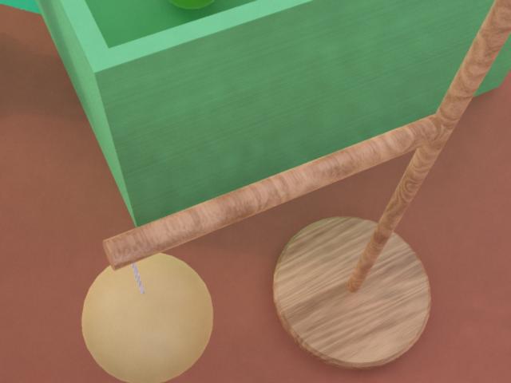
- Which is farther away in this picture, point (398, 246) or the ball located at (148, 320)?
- Of point (398, 246) and the ball located at (148, 320), the one with the larger depth is point (398, 246).
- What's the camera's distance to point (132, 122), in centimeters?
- The estimated depth of point (132, 122) from the camera is 40.3 cm.
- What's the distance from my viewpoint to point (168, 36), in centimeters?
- From the viewpoint of this photo, point (168, 36) is 36.4 cm away.
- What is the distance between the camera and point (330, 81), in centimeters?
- Point (330, 81) lies at roughly 47.6 cm from the camera.
